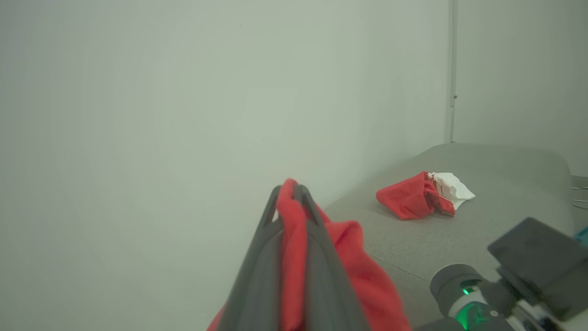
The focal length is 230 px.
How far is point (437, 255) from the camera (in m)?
0.443
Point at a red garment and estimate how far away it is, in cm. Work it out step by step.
Location: (411, 198)
Edge pixels: (405, 179), (421, 218)
Apparent size = √((421 − 405)² + (218 − 179)²) = 42 px
Actual size ≈ 9.9 cm
Distance from the camera = focal length × actual size / apparent size = 230 × 9.9 / 42 = 54.2 cm
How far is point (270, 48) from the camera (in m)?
0.609
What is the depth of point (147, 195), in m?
0.492
